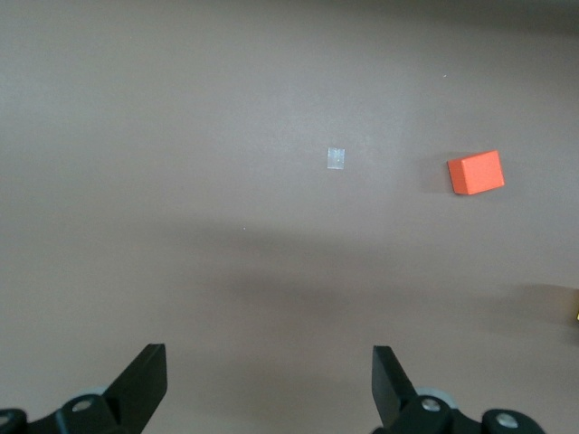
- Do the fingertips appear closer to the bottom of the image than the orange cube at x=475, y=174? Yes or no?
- Yes.
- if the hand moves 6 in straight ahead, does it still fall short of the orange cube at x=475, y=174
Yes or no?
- Yes.
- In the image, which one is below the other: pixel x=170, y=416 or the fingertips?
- Pixel x=170, y=416.
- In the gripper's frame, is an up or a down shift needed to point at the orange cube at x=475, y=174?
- Up.
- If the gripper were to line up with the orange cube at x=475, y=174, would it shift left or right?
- Right.
